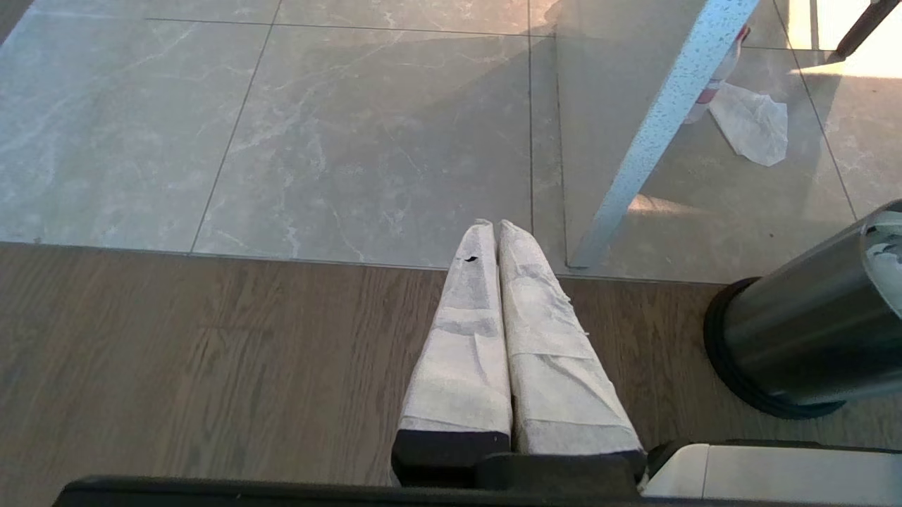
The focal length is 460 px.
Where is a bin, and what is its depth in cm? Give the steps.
Location: (803, 324)
Opposite edges: (795, 260), (865, 395)
Span in pixels = √((865 − 795)² + (395 − 260)²) = 152 px
Actual span ≈ 18.7 cm
Distance = focal length × actual span / span in pixels = 460 × 18.7 / 152 = 56.6 cm
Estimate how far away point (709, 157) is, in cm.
91.5
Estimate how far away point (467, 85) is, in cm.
99.9
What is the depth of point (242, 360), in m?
0.728
